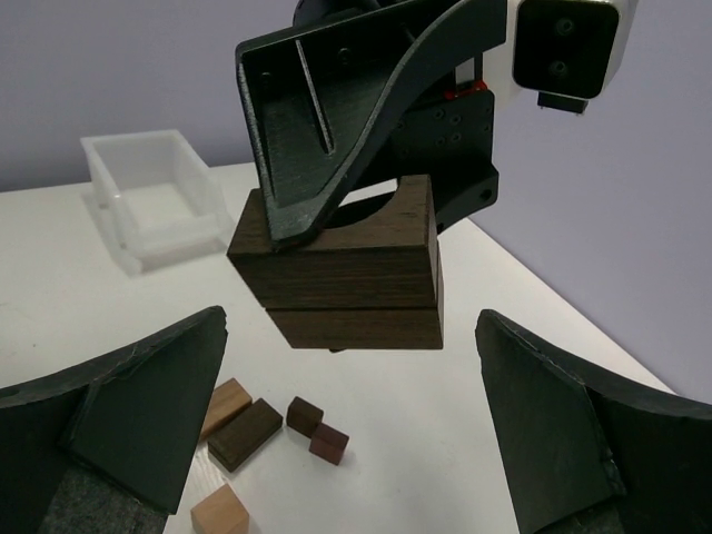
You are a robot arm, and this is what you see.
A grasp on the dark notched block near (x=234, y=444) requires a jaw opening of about 1.3 inches.
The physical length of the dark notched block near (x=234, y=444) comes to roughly 2.3 inches.
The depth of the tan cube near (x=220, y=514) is 11.9 inches.
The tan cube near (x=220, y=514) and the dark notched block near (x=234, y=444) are 2.4 inches apart.
